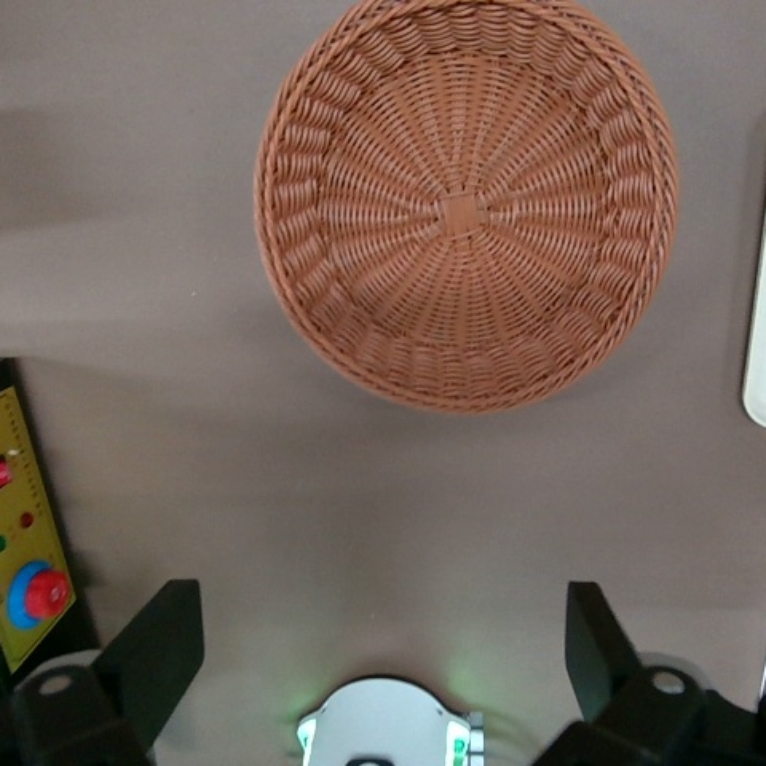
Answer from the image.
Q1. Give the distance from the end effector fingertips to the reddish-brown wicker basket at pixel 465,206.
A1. 35.8 centimetres.

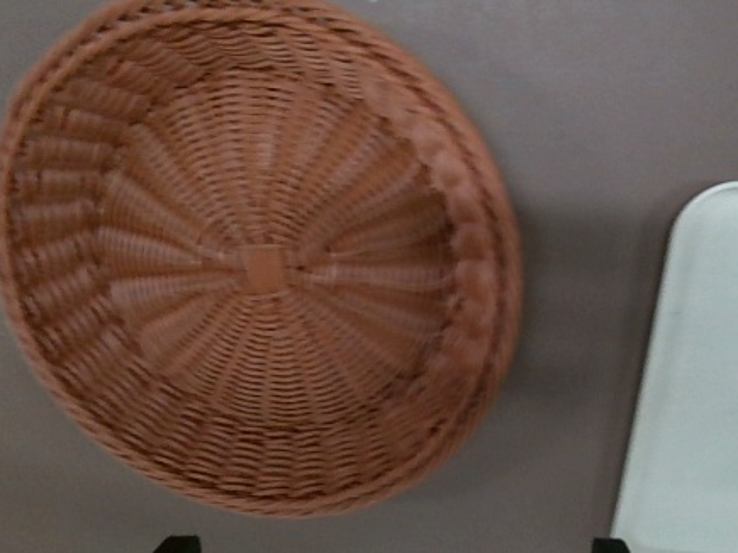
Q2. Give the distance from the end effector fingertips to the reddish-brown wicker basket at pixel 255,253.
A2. 26.7 centimetres.

